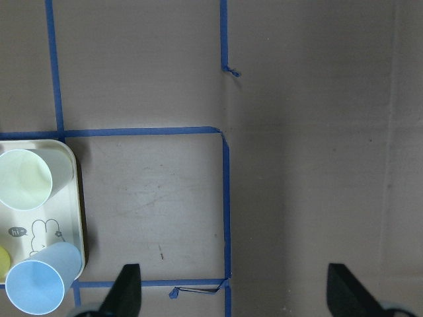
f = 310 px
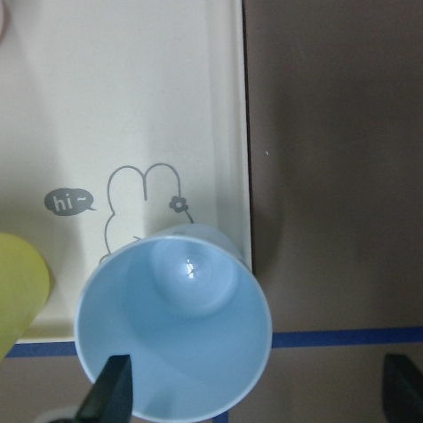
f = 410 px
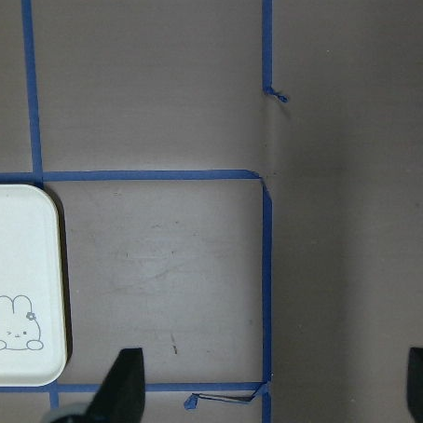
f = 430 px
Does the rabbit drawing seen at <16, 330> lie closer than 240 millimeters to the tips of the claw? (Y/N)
N
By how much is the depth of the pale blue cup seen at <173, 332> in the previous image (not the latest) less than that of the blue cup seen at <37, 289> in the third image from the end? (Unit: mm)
213 millimeters
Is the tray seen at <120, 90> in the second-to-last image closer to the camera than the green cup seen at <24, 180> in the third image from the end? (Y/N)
Y
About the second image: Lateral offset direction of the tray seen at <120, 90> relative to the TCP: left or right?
left
